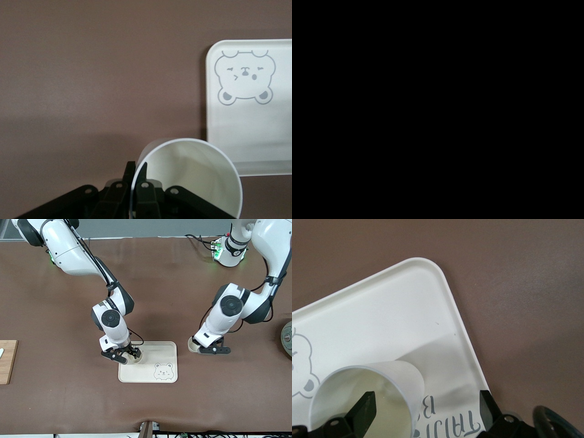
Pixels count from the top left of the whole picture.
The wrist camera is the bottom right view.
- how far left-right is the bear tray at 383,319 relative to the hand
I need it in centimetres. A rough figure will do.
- The side-to-side move that centers the gripper on the bear tray at 383,319 is 5 cm to the left.
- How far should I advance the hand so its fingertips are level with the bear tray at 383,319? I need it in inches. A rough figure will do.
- To be level with the bear tray at 383,319, the gripper must still advance 2 in.
